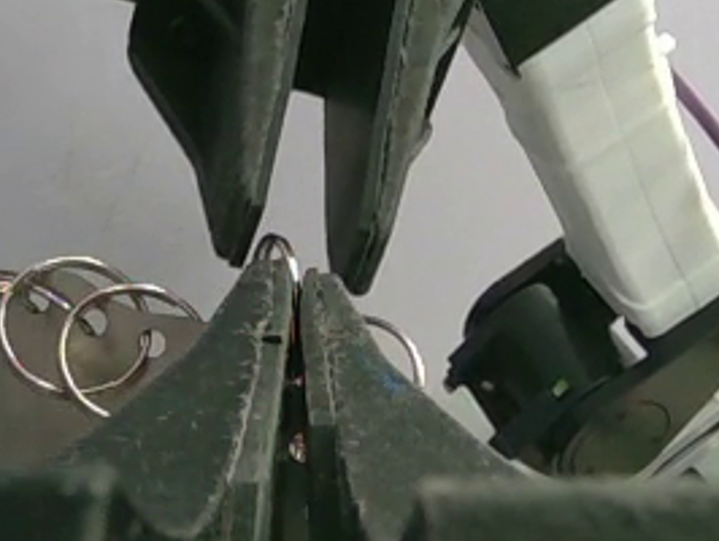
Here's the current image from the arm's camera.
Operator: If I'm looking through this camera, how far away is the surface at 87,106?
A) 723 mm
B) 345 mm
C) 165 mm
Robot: A)
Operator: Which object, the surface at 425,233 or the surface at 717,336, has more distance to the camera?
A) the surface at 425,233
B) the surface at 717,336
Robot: A)
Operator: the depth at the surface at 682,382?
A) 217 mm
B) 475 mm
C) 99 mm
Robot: B)
